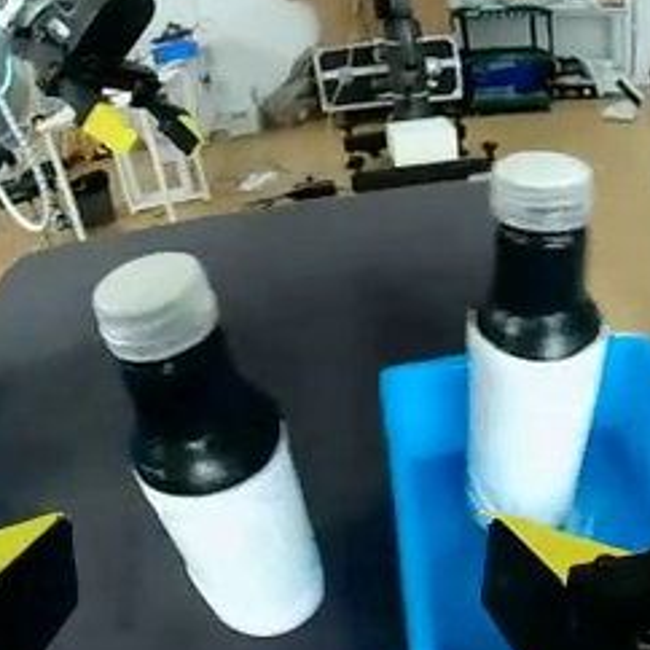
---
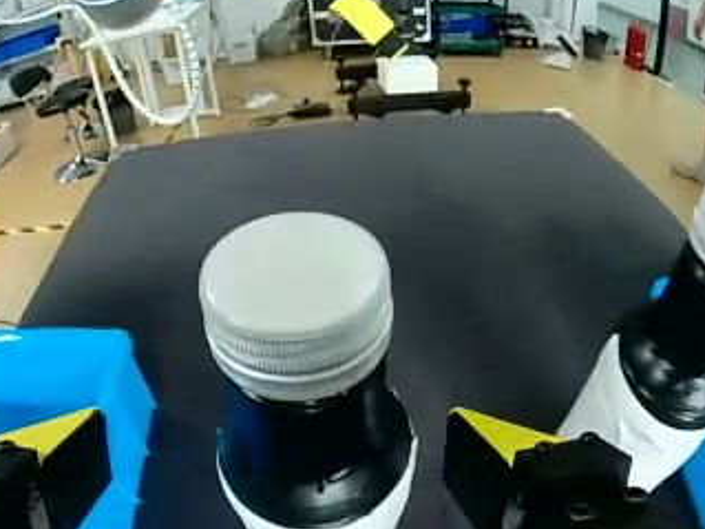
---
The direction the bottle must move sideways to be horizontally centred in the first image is right.
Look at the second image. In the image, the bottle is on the right.
